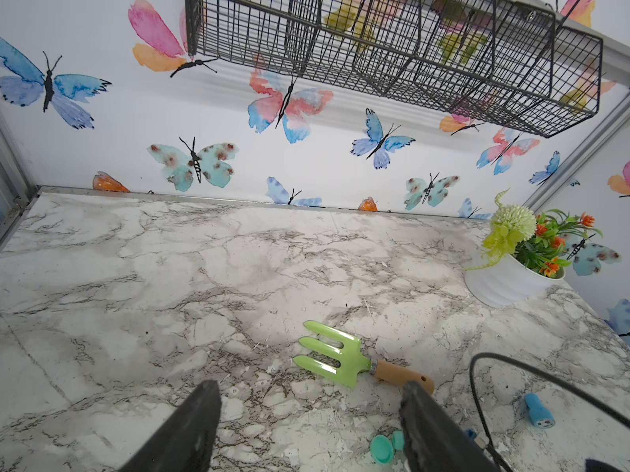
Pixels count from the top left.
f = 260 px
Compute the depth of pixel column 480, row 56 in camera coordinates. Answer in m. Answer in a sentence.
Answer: Pixel column 480, row 56 sits 0.476 m from the camera.
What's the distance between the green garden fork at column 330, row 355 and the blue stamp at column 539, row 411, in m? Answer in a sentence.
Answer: distance from the green garden fork at column 330, row 355 to the blue stamp at column 539, row 411 is roughly 0.316 m
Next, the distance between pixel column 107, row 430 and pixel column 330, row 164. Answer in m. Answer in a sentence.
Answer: The distance of pixel column 107, row 430 from pixel column 330, row 164 is about 0.507 m.
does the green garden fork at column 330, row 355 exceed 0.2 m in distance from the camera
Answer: yes
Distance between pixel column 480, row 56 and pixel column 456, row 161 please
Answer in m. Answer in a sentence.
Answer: The Euclidean distance from pixel column 480, row 56 to pixel column 456, row 161 measures 0.216 m.
